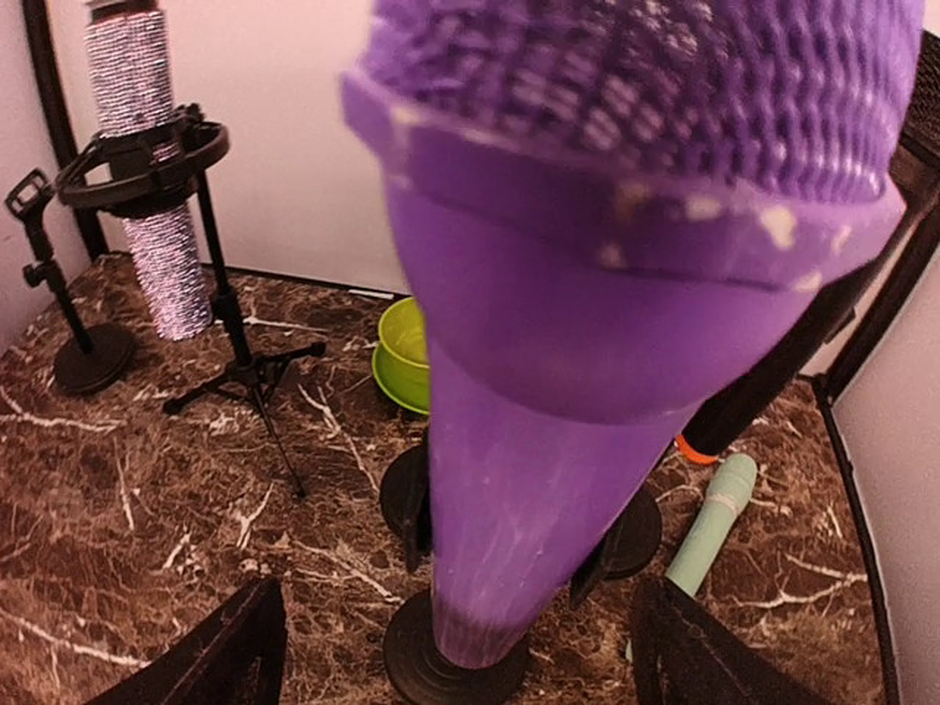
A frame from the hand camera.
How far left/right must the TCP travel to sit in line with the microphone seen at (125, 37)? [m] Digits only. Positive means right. -0.149
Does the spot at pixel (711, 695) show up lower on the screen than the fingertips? yes
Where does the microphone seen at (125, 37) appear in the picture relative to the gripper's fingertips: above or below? above
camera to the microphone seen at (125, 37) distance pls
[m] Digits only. 0.161
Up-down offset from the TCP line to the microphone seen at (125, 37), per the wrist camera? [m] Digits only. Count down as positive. -0.146
